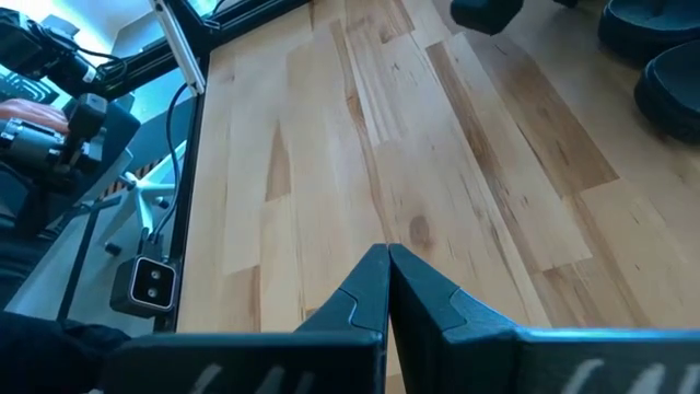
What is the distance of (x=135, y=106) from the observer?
4.499 ft

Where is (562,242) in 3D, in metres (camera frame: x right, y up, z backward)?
(0.150, -0.033, -0.254)

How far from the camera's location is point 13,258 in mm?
1745

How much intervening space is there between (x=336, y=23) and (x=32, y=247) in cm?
216.3

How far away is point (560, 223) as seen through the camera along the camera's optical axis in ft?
0.856

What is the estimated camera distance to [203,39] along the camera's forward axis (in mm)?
578

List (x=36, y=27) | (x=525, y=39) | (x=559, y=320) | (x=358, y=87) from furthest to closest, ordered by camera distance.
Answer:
(x=36, y=27)
(x=358, y=87)
(x=525, y=39)
(x=559, y=320)

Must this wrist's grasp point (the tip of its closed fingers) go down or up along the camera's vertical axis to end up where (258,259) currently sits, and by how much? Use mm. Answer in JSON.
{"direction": "down", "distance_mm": 42}

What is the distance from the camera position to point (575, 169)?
277 millimetres

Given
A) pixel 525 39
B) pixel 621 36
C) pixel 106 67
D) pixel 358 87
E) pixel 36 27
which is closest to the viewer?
pixel 621 36

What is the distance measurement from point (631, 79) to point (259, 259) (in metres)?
0.366

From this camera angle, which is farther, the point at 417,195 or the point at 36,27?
the point at 36,27

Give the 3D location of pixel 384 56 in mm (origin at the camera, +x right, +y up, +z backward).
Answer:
(35, 170, -427)

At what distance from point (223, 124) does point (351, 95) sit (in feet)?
0.609

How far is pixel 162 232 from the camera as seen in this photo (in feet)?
1.309

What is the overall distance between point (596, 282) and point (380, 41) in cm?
35.4

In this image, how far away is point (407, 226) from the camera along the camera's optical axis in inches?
12.02

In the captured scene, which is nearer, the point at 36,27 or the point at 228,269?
the point at 228,269

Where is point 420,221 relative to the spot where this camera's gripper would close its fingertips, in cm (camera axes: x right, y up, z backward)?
(4.5, -0.2, -19.3)

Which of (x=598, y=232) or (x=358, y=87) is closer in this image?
(x=598, y=232)

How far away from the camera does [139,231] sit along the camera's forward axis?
1669 mm

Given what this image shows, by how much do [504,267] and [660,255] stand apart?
95 millimetres

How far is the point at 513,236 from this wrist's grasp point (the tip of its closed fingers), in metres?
0.194

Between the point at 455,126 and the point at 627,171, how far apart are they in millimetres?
140

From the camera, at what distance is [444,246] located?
0.284m

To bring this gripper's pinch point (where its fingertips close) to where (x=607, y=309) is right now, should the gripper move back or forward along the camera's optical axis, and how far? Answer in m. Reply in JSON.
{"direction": "forward", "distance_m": 0.117}

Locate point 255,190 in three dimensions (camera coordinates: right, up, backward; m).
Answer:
(-0.111, 0.007, -0.391)
